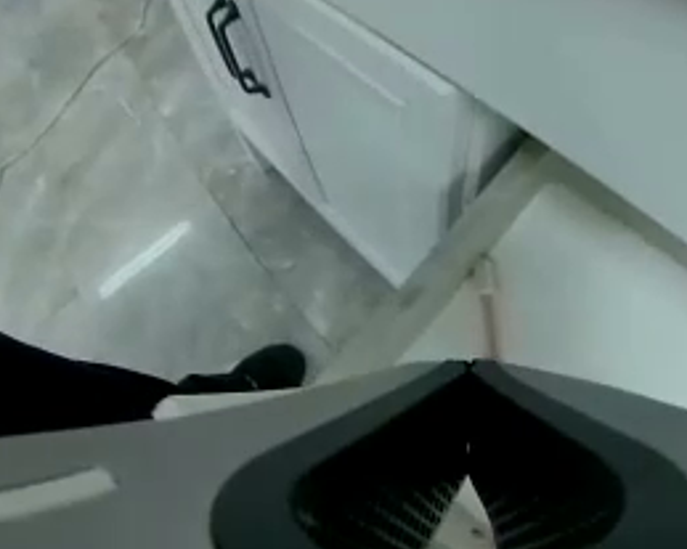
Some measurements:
How far does the black handle near (237, 49) sit from the spot at (537, 70)?
15.5 inches.

How far does the spot at (675, 293) sit from the spot at (515, 19)?
8.5 inches.

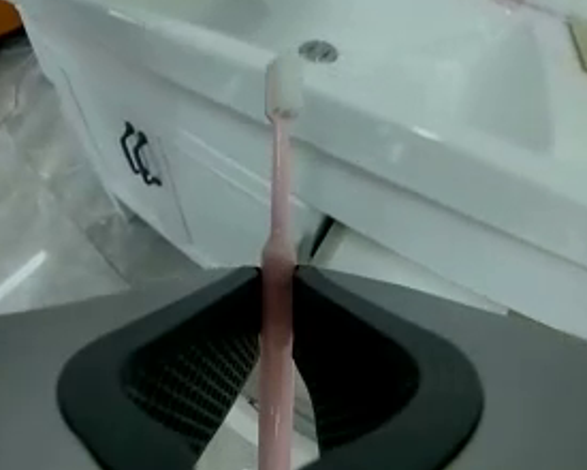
How far does the spot at (327, 135) sit from the spot at (545, 186)?
5.3 inches.

How far does the pink toothbrush near (276, 261) sit from the spot at (515, 45)?
17.7 inches.

